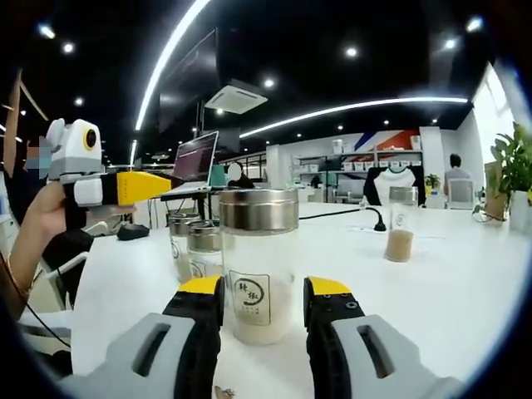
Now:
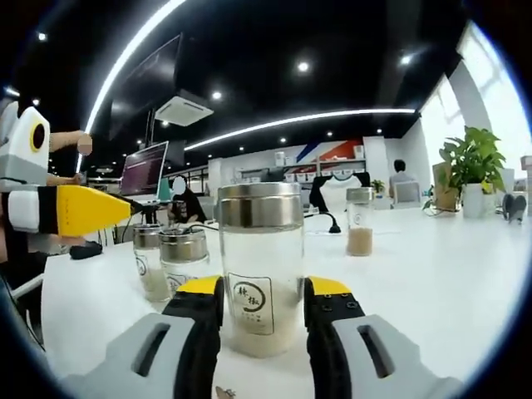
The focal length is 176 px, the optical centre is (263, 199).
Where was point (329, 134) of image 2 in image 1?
[386, 122]
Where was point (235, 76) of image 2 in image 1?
[285, 63]
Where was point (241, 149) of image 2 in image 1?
[299, 135]
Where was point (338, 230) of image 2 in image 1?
[383, 228]
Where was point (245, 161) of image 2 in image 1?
[303, 148]
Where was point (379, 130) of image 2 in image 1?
[434, 120]
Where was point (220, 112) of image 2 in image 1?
[274, 100]
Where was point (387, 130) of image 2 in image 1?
[442, 120]
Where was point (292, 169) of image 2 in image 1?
[349, 157]
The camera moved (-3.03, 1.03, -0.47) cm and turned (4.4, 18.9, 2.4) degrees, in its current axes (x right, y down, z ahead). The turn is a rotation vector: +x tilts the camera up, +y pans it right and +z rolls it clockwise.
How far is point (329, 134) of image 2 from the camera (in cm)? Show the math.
Match in image 1: (386, 122)
Lens distortion: too large to triangulate
Depth by eye ≈ 489.9 cm
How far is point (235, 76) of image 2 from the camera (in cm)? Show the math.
Match in image 1: (285, 63)
Lens distortion: too large to triangulate
Depth by eye ≈ 239.5 cm
